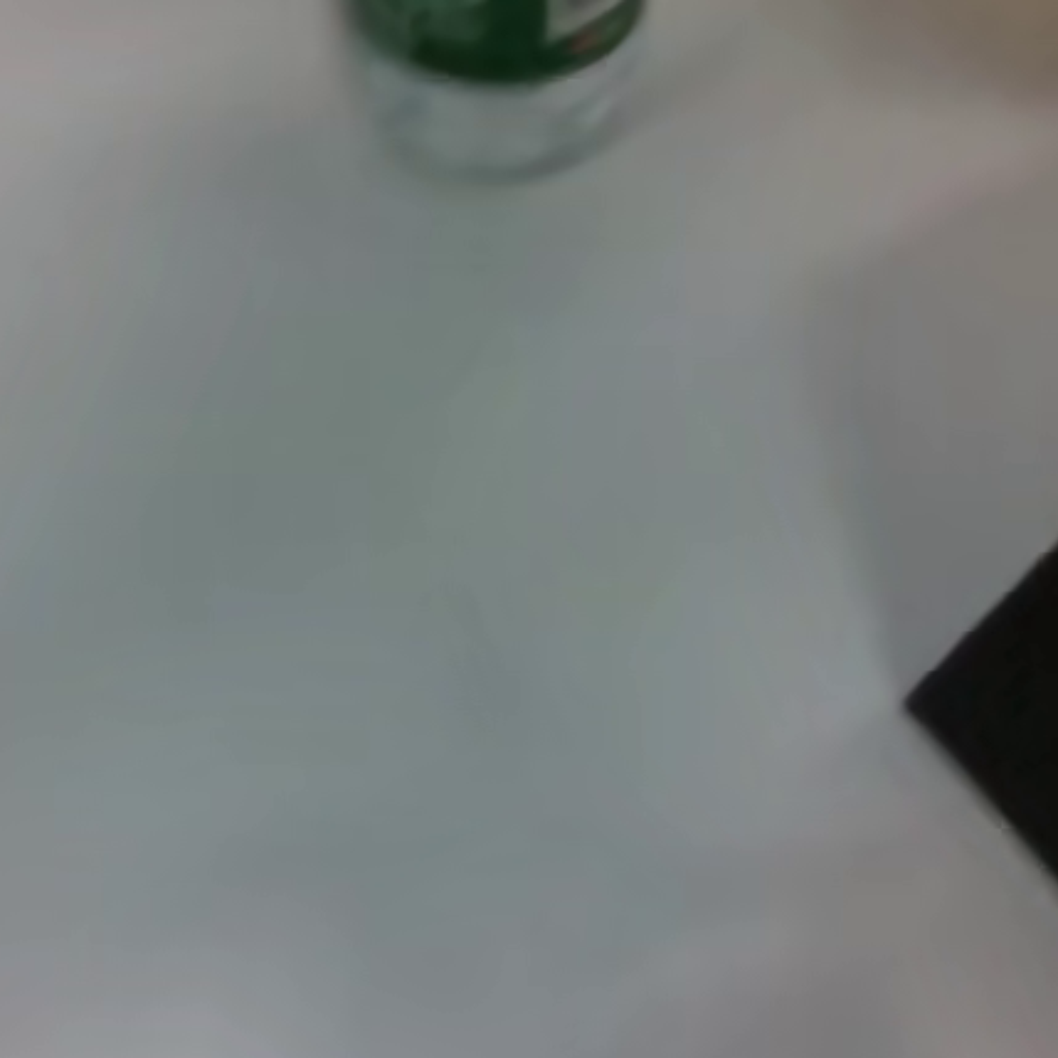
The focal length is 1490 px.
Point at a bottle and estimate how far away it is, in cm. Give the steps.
Position in the image: (494, 87)
Opposite edges: (366, 88), (625, 88)
Span in pixels = 625 - 366 = 259 px
Actual span ≈ 4.9 cm
Depth = focal length · actual span / span in pixels = 1490 · 4.9 / 259 = 28.2 cm
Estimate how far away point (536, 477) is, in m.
0.27
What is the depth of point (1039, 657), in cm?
20.8
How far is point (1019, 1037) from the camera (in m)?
0.23
